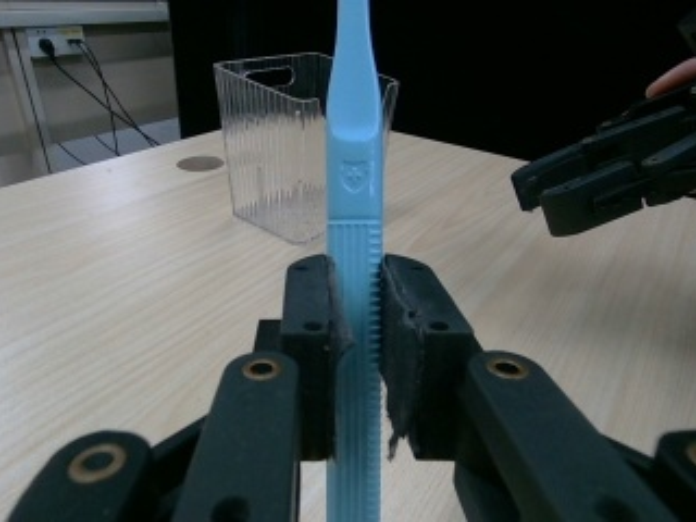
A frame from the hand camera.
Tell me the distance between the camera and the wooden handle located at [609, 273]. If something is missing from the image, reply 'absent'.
absent
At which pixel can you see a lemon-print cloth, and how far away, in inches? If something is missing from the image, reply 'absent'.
absent
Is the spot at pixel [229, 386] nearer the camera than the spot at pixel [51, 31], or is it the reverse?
the spot at pixel [229, 386]
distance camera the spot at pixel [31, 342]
approximately 9.4 inches
